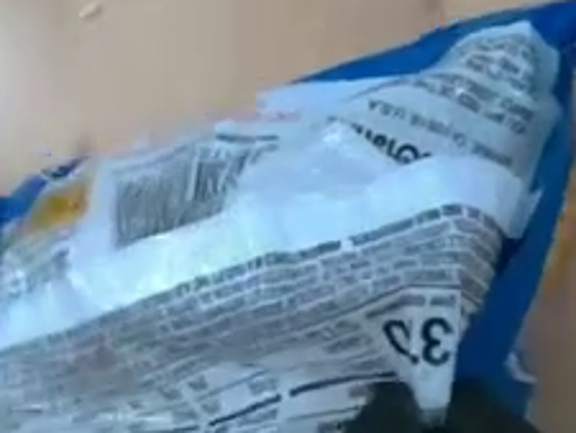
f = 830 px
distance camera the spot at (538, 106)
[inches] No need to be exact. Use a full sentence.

The camera is separated from the spot at (538, 106) by 4 in.

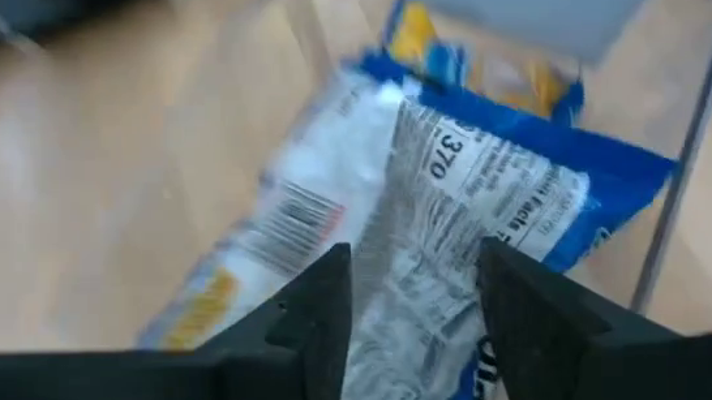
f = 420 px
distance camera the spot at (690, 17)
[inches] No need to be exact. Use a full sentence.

The camera is separated from the spot at (690, 17) by 9 in.

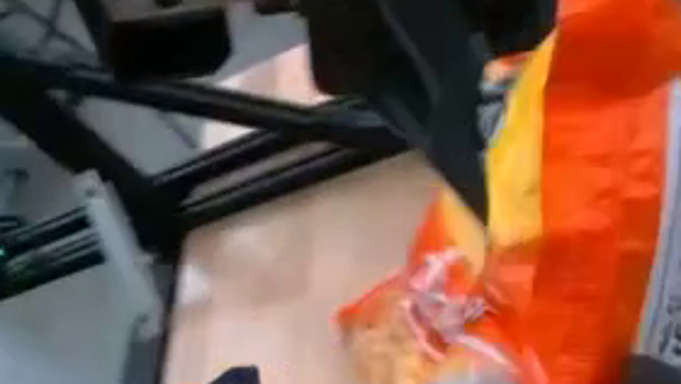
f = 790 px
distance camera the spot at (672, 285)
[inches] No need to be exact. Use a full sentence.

The camera is separated from the spot at (672, 285) by 4 in.

